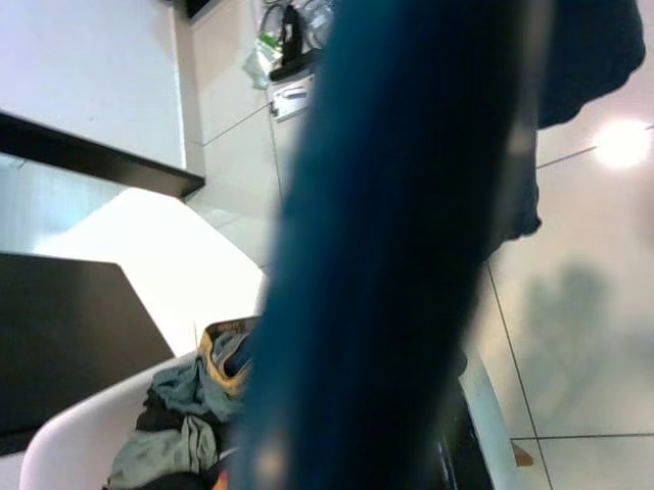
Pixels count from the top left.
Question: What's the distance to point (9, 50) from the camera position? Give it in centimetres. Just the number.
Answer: 93.7

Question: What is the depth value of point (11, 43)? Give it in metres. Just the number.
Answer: 0.945

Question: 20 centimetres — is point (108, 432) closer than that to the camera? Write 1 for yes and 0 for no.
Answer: 0

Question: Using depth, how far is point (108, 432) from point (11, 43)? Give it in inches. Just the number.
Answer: 36.5

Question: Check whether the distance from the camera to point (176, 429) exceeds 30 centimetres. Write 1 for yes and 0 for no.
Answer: 1

